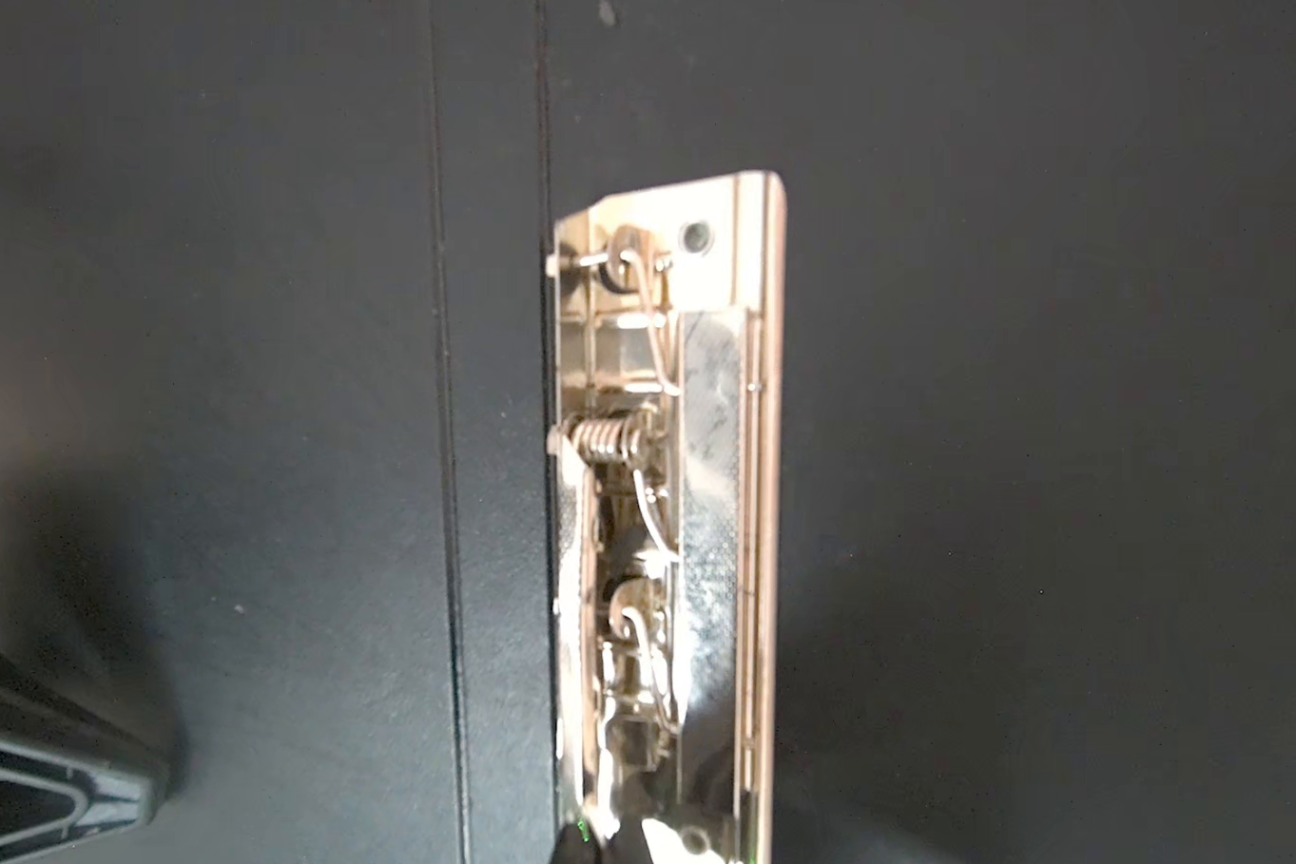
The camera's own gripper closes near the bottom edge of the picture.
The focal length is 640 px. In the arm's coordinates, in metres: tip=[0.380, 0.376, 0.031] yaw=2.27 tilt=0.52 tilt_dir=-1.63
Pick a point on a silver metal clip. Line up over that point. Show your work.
Silver metal clip: at (665, 268)
Where the gripper would land: (612, 803)
Error right in the picture ≈ 0.009 m
Error up in the picture ≈ 0.080 m
Picture right, in the arm's axes = (cos(yaw), sin(yaw)) = (cos(2.27), sin(2.27)) = (-0.644, 0.765)
Picture up, in the arm's axes = (-sin(yaw), cos(yaw)) = (-0.765, -0.644)
Move = error right × picture right + error up × picture up = 0.009 × (-0.644, 0.765) + 0.080 × (-0.765, -0.644) = (-0.067, -0.045) m
New position = tip + move = (0.380, 0.376) + (-0.067, -0.045) = (0.313, 0.331) m
Length of the move = √((-0.067)² + (-0.045)²) = 0.081 m
Lined up to begin with (within 0.02 m)? 0.081 ≥ 0.02, so no
